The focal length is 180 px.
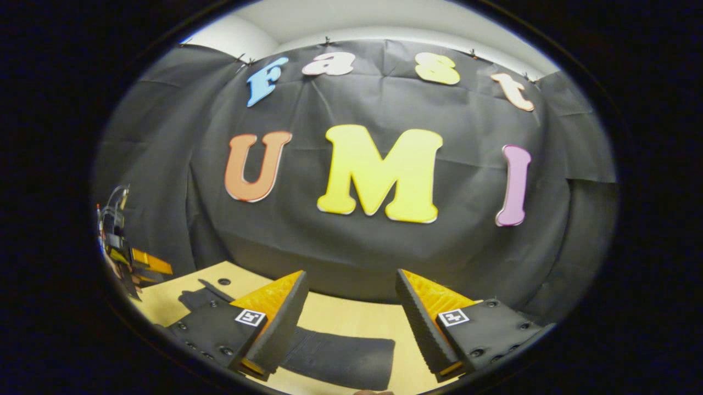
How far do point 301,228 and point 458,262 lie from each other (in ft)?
1.913

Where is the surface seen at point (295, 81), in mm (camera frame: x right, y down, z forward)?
(-282, -675, 650)

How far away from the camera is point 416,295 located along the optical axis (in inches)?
3.73

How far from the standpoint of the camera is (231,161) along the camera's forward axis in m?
0.674

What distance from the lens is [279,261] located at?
61.2 centimetres

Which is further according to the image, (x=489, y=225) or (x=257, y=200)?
(x=257, y=200)

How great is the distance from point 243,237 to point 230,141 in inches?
21.13

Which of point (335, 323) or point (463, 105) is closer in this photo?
point (335, 323)

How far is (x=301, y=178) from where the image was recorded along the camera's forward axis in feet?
1.982

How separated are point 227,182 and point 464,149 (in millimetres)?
1003

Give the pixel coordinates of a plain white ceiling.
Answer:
(351, 22)

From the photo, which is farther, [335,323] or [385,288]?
[385,288]

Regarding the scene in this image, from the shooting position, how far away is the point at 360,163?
1.865 ft

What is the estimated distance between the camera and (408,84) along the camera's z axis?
571 millimetres

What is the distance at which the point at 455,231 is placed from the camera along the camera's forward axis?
1.684 feet

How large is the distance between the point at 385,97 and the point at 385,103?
36 mm

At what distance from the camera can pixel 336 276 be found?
0.586m

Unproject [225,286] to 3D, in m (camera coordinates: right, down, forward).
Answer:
(-0.474, 0.358, 0.459)
